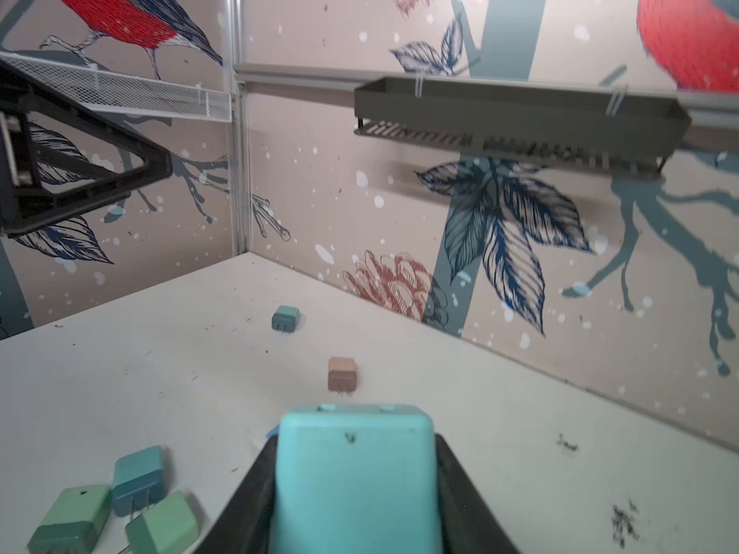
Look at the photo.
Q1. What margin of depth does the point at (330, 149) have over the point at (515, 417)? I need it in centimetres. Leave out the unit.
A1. 22.3

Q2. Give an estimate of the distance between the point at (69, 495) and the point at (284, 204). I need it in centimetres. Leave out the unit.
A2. 64.3

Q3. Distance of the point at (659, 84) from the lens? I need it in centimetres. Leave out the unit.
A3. 43.8

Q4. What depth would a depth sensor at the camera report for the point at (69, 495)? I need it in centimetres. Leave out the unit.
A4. 27.4

